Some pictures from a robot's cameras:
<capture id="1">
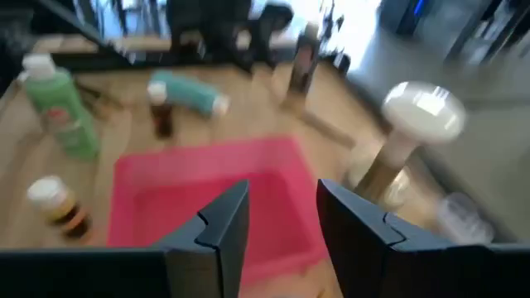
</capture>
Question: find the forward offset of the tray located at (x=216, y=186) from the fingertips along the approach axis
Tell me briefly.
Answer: 27 centimeters ahead.

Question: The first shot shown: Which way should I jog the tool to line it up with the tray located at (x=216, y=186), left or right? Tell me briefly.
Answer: That's left.

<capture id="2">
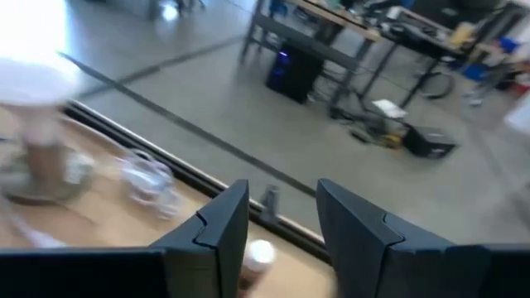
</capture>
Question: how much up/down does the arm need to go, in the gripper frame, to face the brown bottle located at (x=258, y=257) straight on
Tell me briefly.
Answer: Should be 15 centimeters down.

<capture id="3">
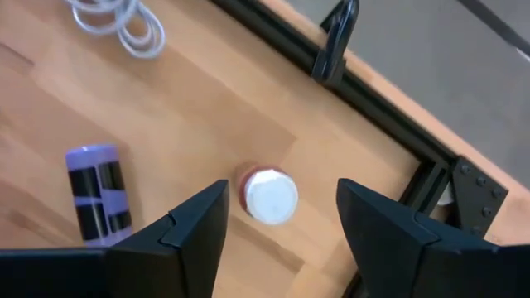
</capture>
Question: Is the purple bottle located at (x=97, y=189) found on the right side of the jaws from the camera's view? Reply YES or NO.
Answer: NO

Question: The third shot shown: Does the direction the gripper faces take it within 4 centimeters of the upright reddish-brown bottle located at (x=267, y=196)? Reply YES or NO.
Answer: YES

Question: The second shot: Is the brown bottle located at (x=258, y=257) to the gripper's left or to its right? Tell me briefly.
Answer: Looks like left.

